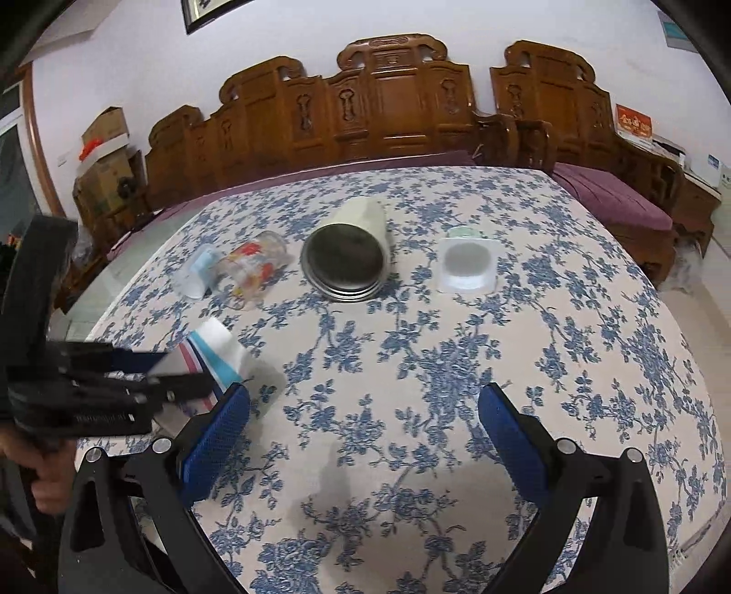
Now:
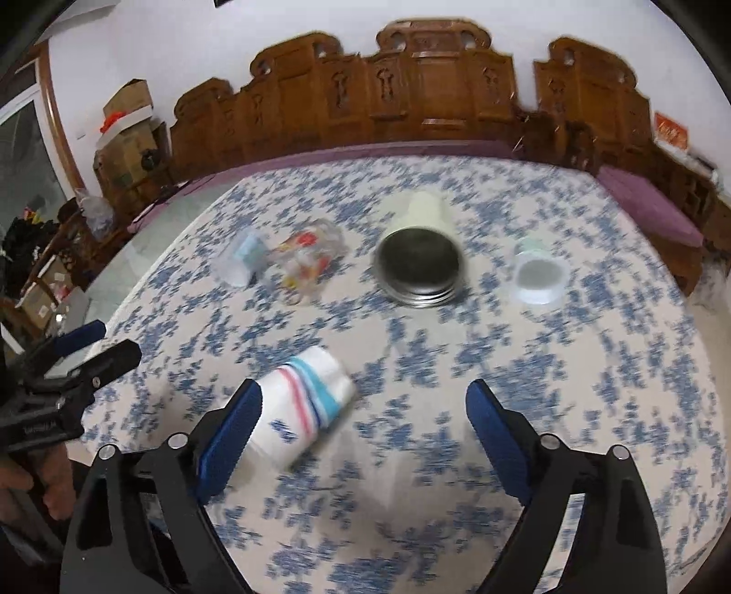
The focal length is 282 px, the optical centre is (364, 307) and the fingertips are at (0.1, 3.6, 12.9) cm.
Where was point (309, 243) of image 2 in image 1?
[252, 252]
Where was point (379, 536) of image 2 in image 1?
[304, 516]
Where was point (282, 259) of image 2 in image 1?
[232, 271]
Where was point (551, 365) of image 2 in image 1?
[484, 344]
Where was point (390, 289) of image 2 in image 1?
[321, 286]
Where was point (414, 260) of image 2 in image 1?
[340, 258]
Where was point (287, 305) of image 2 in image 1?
[235, 310]
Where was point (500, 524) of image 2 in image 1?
[430, 507]
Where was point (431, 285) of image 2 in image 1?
[359, 280]
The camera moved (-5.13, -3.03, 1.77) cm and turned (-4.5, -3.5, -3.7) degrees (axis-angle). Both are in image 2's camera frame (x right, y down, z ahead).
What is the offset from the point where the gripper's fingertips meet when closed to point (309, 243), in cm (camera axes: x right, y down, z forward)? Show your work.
Same point in image 1: (252, 252)
Lens distortion: too large to triangulate
Depth ~ 30.7 cm
Right of the camera ~ -6.2 cm
Down from the camera ~ -7.2 cm
From the fingertips = (right, down, depth) - fingertips = (-6.2, -7.2, 30.7) - (0.1, 3.6, 12.9) = (-6.3, -10.8, 17.8) cm
Between the fingers? no
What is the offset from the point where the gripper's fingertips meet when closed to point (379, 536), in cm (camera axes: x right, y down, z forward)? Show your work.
Same point in image 1: (304, 516)
Lens distortion: too large to triangulate
Depth ~ 14.8 cm
Right of the camera ~ 1.1 cm
Down from the camera ~ 15.9 cm
From the fingertips = (right, down, depth) - fingertips = (1.1, 15.9, 14.8) - (0.1, 3.6, 12.9) = (1.0, 12.3, 1.9) cm
Between the fingers? no
